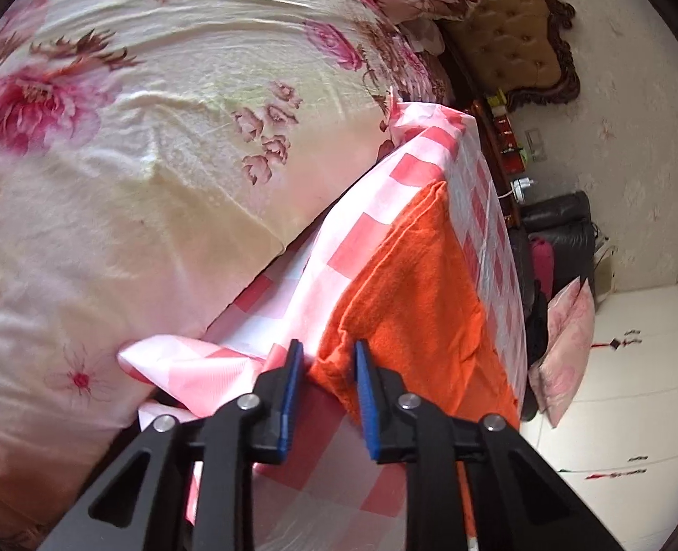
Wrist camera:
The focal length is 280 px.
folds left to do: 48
### What depth would a depth sensor at the camera report for the pink checked tablecloth near (373, 235)?
17.2 centimetres.

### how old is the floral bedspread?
Can't tell from a photo.

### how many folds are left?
48 folds

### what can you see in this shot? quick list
A floral bedspread, a checked cloth, an orange cloth, a pink pillow, a tufted headboard, white cabinet doors and the gripper jaws.

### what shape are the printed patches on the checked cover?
They're roughly square, like a checkerboard.

